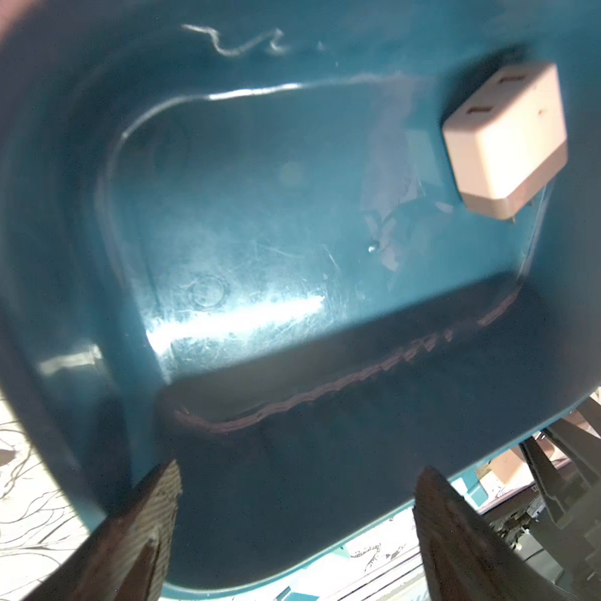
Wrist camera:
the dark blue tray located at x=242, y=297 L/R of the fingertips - left
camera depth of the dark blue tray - 5.4in
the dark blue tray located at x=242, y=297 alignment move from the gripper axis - left 0.9in and up 1.0in
